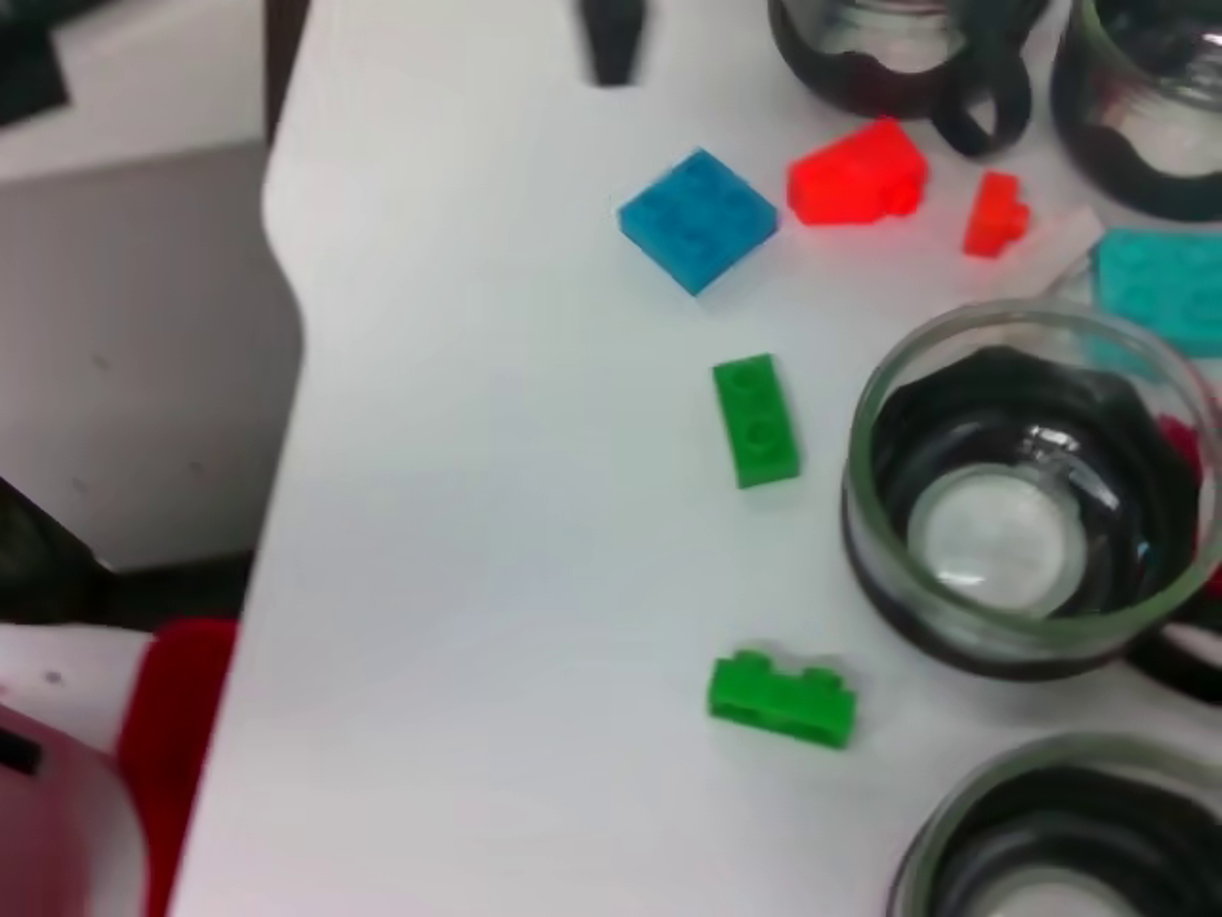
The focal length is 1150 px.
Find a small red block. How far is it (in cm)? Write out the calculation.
Position in the image: (999, 220)
Edges: (988, 257), (1013, 177)
Size in pixels = √((1013 − 988)² + (257 − 177)²) = 84 px
True size ≈ 2.1 cm
Depth = focal length × true size / size in pixels = 1150 × 2.1 / 84 = 28.8 cm
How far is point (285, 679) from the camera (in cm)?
28.1
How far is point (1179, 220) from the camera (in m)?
0.306
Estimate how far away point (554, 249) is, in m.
0.331
